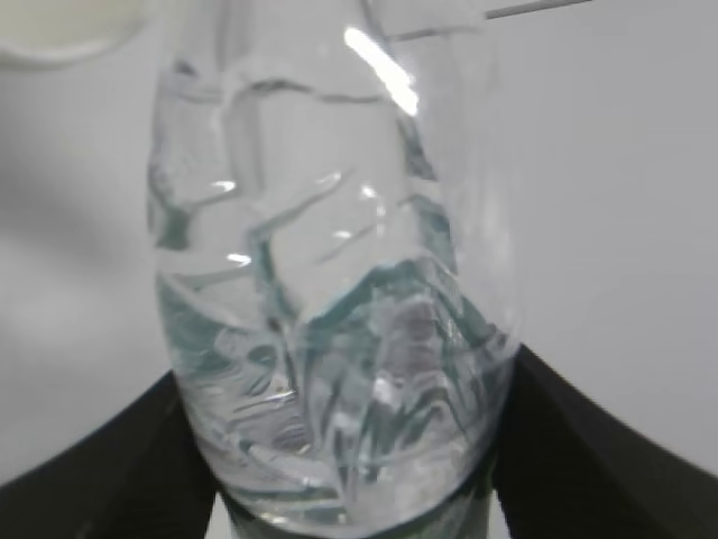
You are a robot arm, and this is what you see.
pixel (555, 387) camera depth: 9.3cm
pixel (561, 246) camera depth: 36.2cm
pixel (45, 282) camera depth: 21.4cm
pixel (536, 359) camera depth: 10.5cm
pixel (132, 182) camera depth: 25.7cm
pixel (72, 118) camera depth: 22.5cm
